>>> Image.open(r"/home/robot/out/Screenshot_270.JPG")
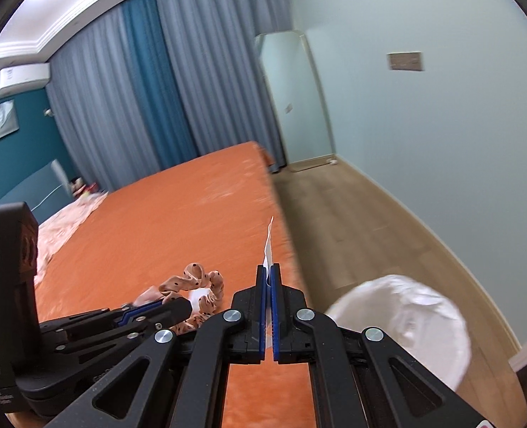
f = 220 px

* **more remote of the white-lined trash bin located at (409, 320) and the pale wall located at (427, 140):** the pale wall
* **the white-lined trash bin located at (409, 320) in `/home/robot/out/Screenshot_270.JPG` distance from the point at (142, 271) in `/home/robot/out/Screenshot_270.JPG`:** 29.0 inches
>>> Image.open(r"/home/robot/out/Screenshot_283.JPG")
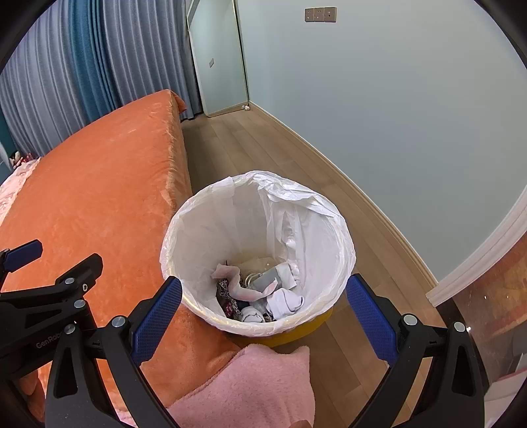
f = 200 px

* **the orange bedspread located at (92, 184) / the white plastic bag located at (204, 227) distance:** 17.8 inches
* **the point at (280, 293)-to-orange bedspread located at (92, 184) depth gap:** 2.6 inches
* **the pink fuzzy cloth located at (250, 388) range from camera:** 6.4 inches
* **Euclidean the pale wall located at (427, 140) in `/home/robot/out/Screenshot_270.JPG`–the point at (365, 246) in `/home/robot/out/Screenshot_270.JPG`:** 26.0 inches
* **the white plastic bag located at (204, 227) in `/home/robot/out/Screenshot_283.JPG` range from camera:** 13.6 inches
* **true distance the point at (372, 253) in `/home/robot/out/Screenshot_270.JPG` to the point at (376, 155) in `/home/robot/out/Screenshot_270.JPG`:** 28.1 inches
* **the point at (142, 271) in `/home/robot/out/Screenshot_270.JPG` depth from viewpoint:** 24.2 inches
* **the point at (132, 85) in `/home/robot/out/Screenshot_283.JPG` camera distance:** 51.7 inches
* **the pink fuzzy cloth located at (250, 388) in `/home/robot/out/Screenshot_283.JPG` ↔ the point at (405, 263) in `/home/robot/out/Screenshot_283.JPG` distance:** 35.4 inches
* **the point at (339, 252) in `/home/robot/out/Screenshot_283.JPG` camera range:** 10.1 inches
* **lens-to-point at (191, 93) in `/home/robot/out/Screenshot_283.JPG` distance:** 65.9 inches
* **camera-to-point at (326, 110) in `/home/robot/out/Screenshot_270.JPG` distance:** 76.7 inches
